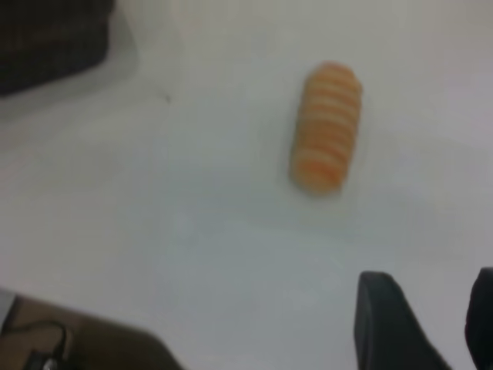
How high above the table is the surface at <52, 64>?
approximately 0.019 m
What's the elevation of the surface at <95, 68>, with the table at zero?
approximately 0.000 m
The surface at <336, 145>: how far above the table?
approximately 0.038 m
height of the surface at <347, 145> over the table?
approximately 0.032 m
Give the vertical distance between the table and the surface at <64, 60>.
approximately 0.023 m
